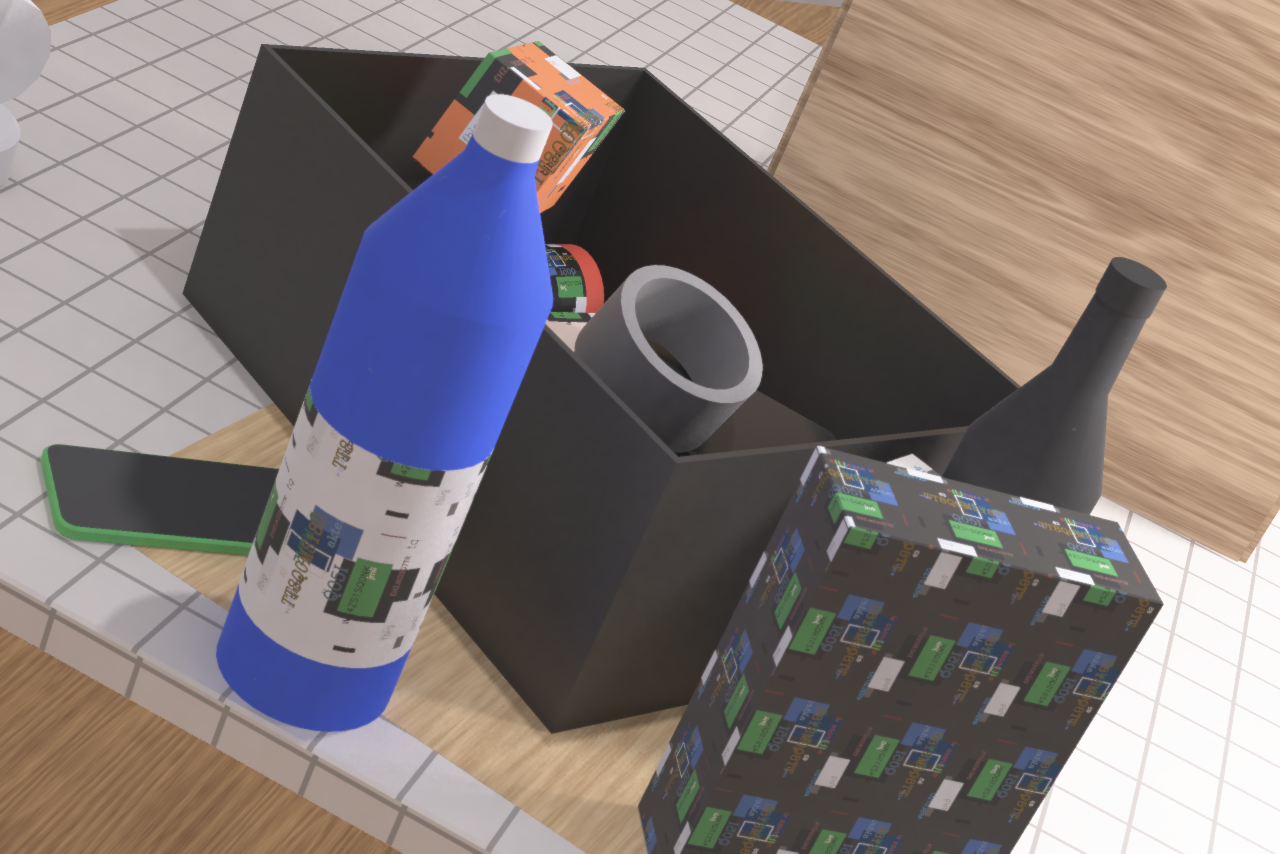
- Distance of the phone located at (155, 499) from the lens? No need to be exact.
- 112 centimetres
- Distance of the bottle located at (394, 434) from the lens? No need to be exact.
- 95 centimetres
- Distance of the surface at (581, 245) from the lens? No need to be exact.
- 150 centimetres
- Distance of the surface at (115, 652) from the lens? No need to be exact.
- 104 centimetres
